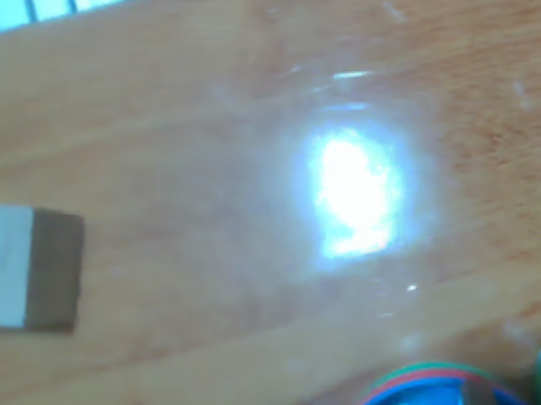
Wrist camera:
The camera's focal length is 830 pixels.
How far is the spot at pixel x=63, y=81 from me, looking through this camera? Round it.
Answer: 41 centimeters
How far is the spot at pixel x=312, y=361 from me, looking through this camera? Round it.
Answer: 38 centimeters
i need the depth for the spot at pixel x=455, y=244
Round it.
Answer: 38 centimeters
What is the distance between the camera and the spot at pixel x=180, y=101? Round it.
Answer: 40 centimeters
distance from camera to the spot at pixel x=343, y=138? Round it.
Answer: 39 centimeters
